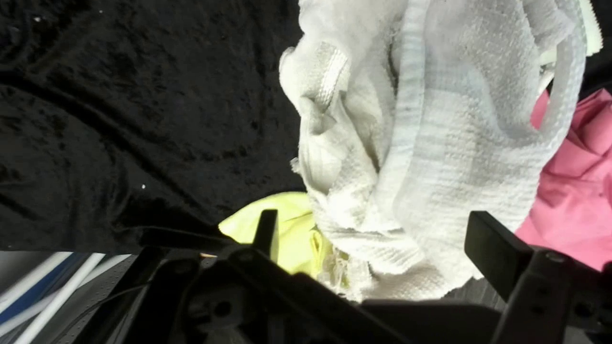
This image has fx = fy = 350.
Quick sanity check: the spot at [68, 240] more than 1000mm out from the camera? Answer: No.
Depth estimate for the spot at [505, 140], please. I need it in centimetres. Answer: About 18.9cm.
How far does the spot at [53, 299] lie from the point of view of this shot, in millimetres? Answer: I'd estimate 1060mm.
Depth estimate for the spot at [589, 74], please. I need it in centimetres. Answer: I'd say 29.0cm.
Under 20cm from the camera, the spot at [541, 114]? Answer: No.
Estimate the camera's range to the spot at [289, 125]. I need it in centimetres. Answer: Approximately 36.3cm.
